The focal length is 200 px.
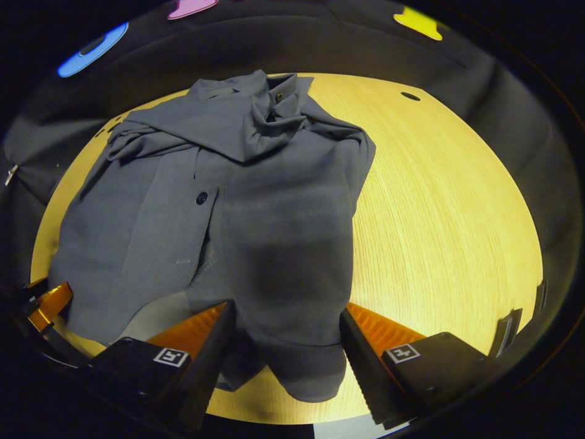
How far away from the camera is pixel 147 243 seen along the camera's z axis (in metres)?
0.161

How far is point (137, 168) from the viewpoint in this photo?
227 mm

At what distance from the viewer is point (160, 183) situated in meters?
0.203

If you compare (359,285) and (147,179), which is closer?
(359,285)

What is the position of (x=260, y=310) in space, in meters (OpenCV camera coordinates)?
(-0.022, 0.074, 0.128)

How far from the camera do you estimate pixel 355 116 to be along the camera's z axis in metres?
0.277

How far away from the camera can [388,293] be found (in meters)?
0.144

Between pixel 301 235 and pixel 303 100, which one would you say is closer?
pixel 301 235

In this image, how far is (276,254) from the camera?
0.146 metres

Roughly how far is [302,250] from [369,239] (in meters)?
0.068

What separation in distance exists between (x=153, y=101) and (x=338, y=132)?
0.616 meters

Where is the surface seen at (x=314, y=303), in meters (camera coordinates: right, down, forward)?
(0.016, 0.066, 0.126)

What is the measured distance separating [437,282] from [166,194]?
30.1cm

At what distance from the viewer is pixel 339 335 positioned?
4.48 inches

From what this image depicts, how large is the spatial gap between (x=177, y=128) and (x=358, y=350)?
32.3 centimetres

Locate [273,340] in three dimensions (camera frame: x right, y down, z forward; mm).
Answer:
(-12, 97, 116)

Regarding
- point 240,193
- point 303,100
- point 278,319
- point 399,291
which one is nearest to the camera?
point 278,319

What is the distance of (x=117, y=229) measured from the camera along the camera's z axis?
0.572ft

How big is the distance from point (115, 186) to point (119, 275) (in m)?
0.172

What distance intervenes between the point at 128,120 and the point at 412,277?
1.577ft

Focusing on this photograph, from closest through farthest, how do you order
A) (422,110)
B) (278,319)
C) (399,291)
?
(278,319), (399,291), (422,110)

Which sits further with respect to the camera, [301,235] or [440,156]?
[440,156]

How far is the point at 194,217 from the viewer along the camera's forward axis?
17.0cm
